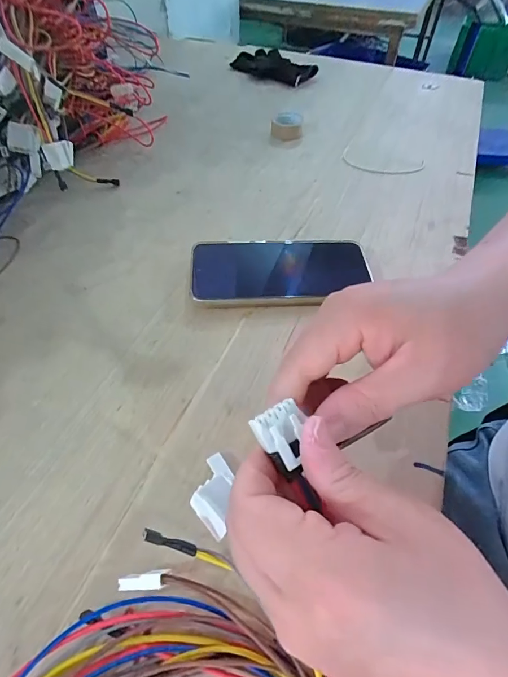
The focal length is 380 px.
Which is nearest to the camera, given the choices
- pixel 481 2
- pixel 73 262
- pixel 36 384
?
pixel 36 384

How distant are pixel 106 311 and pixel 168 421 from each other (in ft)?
0.405

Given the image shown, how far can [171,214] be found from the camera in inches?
15.99

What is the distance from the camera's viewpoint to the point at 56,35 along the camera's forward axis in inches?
16.87

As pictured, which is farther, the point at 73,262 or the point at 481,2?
the point at 481,2

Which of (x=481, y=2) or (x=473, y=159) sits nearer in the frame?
(x=473, y=159)

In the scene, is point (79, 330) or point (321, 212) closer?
point (79, 330)

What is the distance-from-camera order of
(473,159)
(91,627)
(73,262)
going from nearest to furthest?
(91,627), (73,262), (473,159)

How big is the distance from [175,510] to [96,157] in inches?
17.72

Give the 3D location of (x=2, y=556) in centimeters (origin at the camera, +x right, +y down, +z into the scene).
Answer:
(-14.0, 12.1, 21.1)

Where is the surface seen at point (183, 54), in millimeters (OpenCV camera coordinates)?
(-131, -530, 707)

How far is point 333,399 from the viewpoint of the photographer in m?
0.170

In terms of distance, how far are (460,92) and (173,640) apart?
2.708 feet

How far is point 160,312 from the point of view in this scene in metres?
0.322

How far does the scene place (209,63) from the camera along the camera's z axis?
694 millimetres

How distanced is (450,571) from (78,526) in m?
0.196

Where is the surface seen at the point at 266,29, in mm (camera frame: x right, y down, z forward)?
(37, -907, 1113)

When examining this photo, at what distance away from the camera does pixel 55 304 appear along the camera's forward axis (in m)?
0.332

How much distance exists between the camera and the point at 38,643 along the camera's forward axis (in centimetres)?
18.7

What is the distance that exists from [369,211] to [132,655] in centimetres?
42.3

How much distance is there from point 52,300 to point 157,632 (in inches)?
10.53

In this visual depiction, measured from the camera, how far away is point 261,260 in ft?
1.152

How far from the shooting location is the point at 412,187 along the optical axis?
46.2 centimetres
